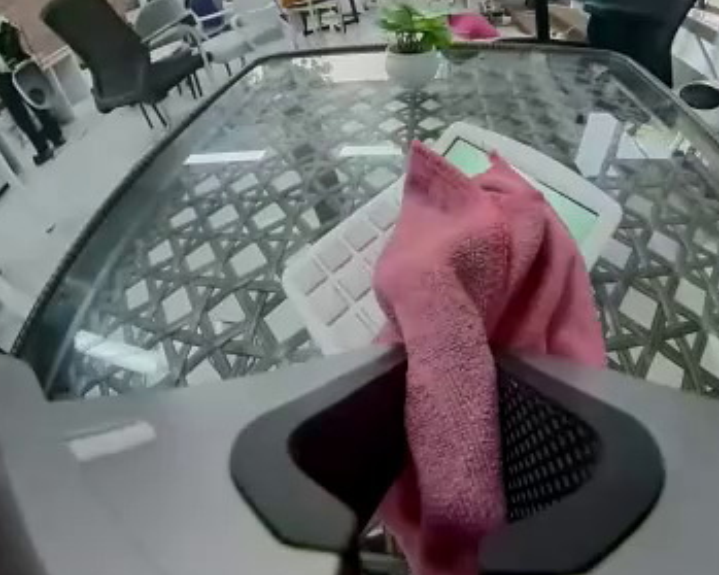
depth of the point at (178, 159): 317 mm
distance camera to the point at (200, 258): 236 mm
estimated depth of the point at (709, 52): 547 mm
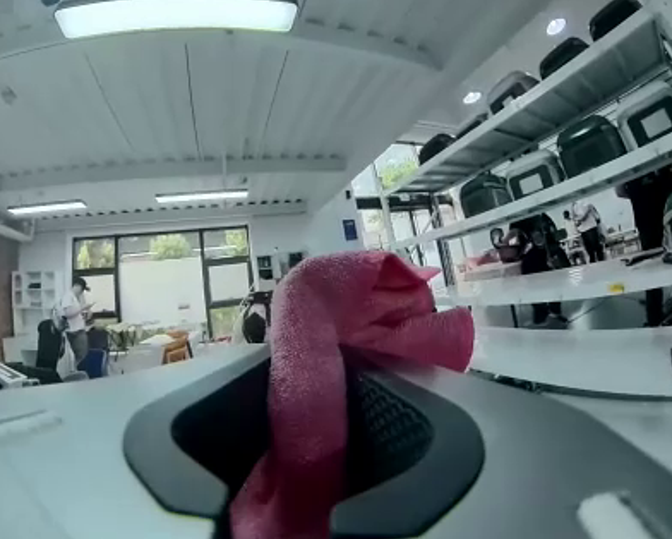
depth of the point at (271, 270): 4636 mm
distance camera to the point at (354, 230): 5538 mm
estimated depth of the point at (71, 191): 2487 mm
